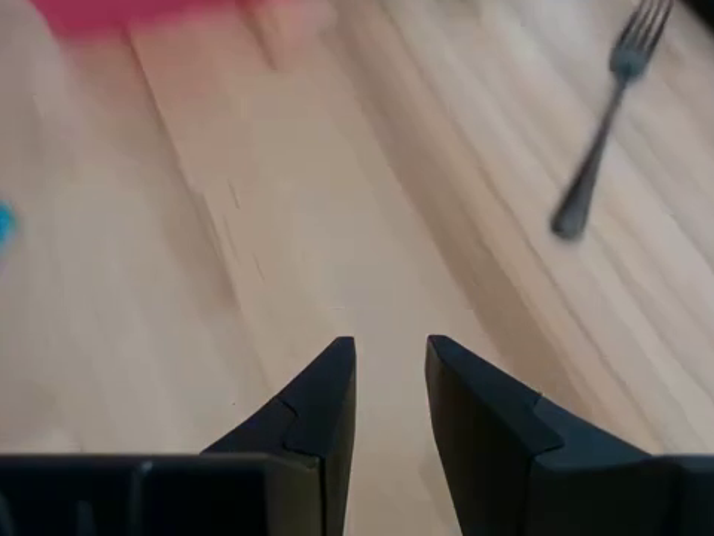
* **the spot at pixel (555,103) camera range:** 31.7 centimetres
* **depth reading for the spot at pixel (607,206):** 28.9 centimetres
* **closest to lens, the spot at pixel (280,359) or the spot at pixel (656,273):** the spot at pixel (280,359)
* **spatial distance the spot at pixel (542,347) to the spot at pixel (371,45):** 22.0 centimetres
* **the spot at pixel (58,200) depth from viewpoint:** 25.5 centimetres
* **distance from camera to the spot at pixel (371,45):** 32.0 centimetres
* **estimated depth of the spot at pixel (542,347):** 25.0 centimetres
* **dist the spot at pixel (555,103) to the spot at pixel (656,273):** 12.5 centimetres
